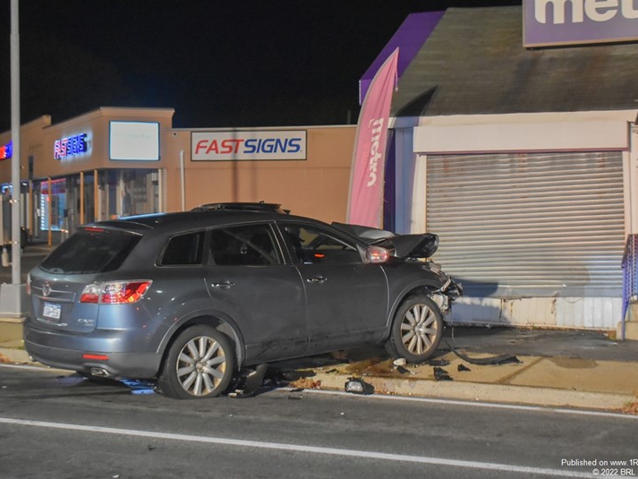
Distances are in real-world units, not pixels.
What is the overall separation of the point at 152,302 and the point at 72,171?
22877 mm

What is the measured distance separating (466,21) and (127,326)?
10.1 metres

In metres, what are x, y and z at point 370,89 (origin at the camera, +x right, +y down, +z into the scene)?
(0.82, -2.43, 12.95)

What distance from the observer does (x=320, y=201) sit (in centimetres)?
2417

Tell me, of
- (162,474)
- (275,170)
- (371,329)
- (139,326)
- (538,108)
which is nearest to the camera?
(162,474)

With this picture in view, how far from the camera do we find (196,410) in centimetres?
716

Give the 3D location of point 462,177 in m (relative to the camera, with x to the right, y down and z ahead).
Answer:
(2.21, -0.95, 12.40)

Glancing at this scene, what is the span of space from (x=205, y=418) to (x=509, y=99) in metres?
7.57

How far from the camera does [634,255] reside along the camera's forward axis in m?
11.3

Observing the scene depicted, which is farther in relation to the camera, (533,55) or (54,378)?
(533,55)

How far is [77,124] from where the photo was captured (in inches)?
1088

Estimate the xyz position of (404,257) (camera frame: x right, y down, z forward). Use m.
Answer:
(1.01, 0.21, 9.54)

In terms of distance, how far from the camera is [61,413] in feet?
23.4

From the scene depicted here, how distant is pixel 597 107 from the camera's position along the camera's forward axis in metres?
11.6

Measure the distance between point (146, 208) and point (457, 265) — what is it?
15528 mm

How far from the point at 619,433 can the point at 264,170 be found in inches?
724

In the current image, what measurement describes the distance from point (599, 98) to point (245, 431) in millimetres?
7929

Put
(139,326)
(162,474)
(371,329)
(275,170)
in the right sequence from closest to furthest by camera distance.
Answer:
(162,474) → (139,326) → (371,329) → (275,170)

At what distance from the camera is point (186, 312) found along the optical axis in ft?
23.7

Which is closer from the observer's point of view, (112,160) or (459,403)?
(459,403)

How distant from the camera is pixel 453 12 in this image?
14.9m

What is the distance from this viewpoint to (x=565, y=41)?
12921 millimetres

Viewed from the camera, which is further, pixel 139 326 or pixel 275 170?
pixel 275 170
